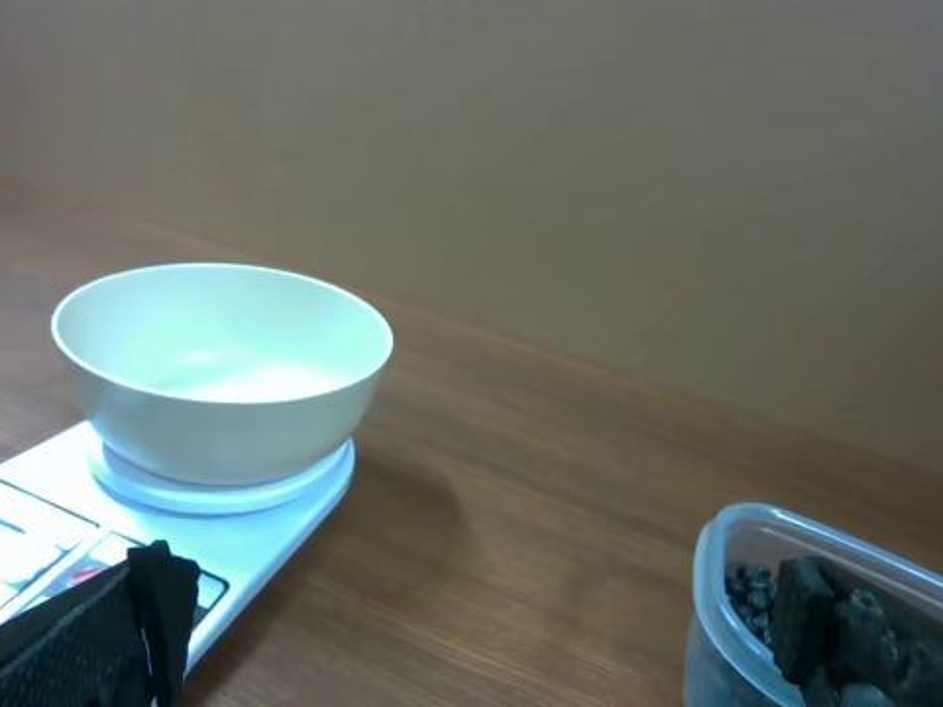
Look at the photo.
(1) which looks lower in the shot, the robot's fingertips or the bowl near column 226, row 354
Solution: the robot's fingertips
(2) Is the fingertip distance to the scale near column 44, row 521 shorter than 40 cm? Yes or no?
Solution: yes
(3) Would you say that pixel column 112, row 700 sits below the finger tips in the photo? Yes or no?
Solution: yes
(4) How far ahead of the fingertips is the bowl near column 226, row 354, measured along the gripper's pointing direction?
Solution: approx. 29.3 cm
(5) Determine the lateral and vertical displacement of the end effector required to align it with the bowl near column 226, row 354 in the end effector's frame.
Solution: left 16.6 cm, down 9.8 cm
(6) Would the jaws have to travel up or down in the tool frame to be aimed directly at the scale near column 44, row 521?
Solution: down
